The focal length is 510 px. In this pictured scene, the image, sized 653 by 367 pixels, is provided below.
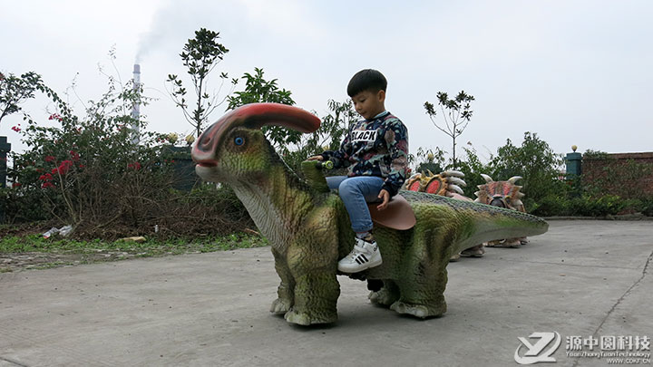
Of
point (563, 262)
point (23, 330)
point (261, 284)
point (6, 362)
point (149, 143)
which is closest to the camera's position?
point (6, 362)

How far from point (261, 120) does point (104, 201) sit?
6682mm

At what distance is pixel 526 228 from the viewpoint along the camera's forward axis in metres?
3.63

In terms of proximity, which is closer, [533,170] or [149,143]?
[149,143]

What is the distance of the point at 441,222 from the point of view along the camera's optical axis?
3182 mm

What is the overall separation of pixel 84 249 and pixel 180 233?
1572 mm

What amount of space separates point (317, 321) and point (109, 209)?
6.76 m

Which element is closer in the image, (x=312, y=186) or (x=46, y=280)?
(x=312, y=186)

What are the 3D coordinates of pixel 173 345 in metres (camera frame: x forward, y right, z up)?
(2.53, -0.76, -0.81)

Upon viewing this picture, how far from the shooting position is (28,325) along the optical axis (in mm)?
2908

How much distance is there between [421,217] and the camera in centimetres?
313

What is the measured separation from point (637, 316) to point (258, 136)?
2.55 metres

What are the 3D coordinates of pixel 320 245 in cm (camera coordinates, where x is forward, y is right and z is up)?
(285, -3, -35)

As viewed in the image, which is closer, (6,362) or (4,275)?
(6,362)

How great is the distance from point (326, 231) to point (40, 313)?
1935mm

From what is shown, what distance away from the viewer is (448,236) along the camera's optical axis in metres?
3.20

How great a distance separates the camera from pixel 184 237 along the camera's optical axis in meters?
7.92

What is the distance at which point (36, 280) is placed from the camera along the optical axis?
14.4 ft

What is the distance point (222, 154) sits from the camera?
111 inches

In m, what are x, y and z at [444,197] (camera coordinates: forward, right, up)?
(3.47, 0.81, -0.10)

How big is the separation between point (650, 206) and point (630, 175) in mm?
1509

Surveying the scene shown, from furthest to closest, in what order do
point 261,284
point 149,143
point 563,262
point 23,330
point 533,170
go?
point 533,170, point 149,143, point 563,262, point 261,284, point 23,330

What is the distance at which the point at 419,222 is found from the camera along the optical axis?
10.2ft
